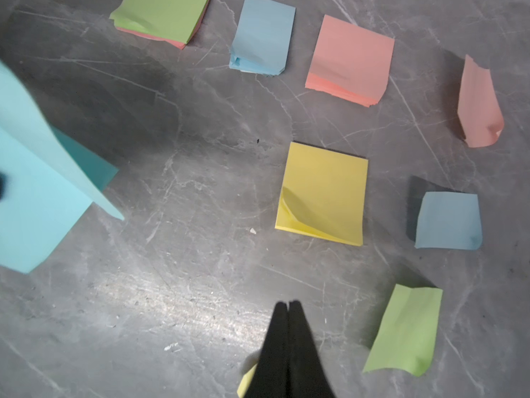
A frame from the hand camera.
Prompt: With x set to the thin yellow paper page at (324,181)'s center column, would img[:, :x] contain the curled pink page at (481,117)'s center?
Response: no

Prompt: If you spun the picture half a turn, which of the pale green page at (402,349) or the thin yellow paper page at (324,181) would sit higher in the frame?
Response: the pale green page

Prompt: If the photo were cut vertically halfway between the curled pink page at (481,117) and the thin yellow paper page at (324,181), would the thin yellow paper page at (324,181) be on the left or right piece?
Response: left

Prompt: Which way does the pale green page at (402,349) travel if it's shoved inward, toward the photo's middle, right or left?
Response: left

